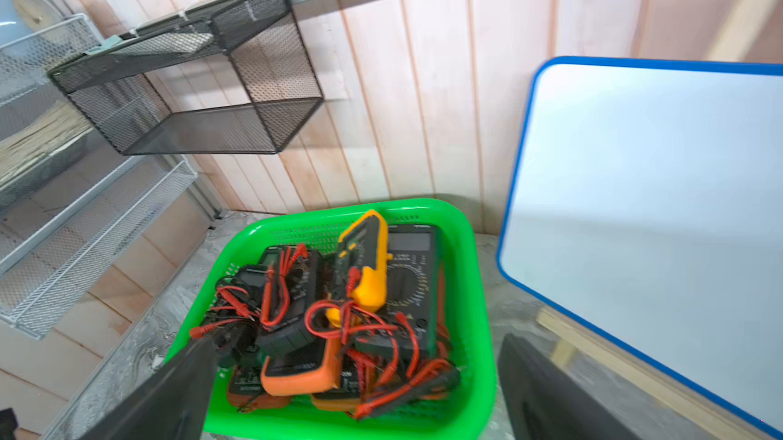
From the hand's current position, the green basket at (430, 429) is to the right.
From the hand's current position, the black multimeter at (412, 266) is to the right.
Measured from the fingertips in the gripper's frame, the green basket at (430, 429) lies 6 centimetres to the right, 20 centimetres down and 8 centimetres forward.
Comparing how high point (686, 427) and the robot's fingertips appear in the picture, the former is lower.
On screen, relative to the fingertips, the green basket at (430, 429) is lower.
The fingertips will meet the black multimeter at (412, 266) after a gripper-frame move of 6 centimetres to the right, 16 centimetres down and 22 centimetres forward.
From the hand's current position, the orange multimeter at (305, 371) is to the left.
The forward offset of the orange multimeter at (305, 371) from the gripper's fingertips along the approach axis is 13 centimetres.
